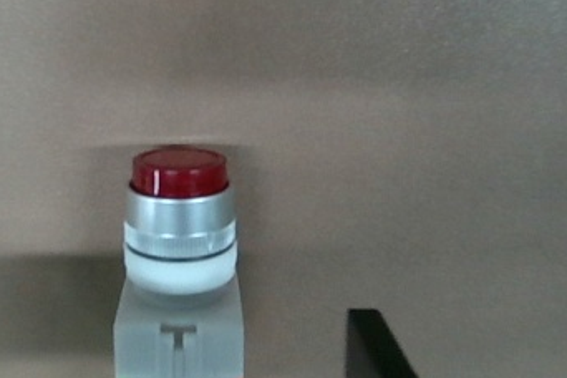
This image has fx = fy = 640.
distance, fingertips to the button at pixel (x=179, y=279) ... 0.025 m
